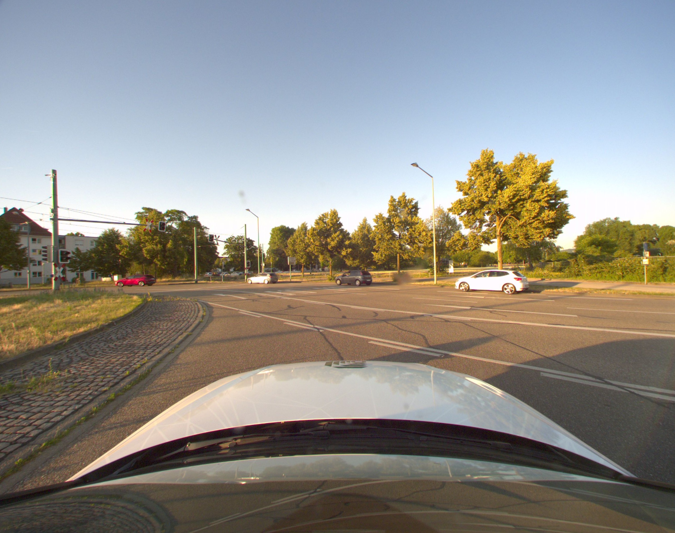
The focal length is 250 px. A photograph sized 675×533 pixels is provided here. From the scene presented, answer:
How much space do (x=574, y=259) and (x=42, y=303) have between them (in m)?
40.7

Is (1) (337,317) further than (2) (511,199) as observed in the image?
No

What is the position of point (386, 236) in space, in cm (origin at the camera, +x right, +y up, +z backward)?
(442, 283, -2542)

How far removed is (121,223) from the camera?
2151 centimetres

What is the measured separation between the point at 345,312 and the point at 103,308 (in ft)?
29.2

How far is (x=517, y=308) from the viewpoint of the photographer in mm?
9403

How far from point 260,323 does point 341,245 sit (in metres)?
26.3

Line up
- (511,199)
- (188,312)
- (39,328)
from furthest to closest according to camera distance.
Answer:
(511,199) → (188,312) → (39,328)

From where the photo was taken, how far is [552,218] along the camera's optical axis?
52.7 ft

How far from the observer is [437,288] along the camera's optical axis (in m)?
18.8

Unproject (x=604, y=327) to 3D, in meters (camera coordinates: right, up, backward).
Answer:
(6.46, -1.53, -6.22)

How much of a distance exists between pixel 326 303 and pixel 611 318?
9.44 meters

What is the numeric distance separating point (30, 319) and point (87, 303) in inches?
156

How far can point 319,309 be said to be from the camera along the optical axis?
9.42 meters

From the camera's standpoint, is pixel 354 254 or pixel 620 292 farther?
pixel 354 254

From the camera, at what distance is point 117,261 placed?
4740cm

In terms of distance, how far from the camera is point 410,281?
25822 millimetres

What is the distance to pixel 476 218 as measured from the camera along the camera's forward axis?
2057 centimetres

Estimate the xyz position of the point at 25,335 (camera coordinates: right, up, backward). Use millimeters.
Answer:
(-6635, -1464, -5295)

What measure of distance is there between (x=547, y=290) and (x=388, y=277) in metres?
21.1

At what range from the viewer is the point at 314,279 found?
38.5 m

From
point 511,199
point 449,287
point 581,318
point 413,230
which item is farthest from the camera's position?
point 413,230
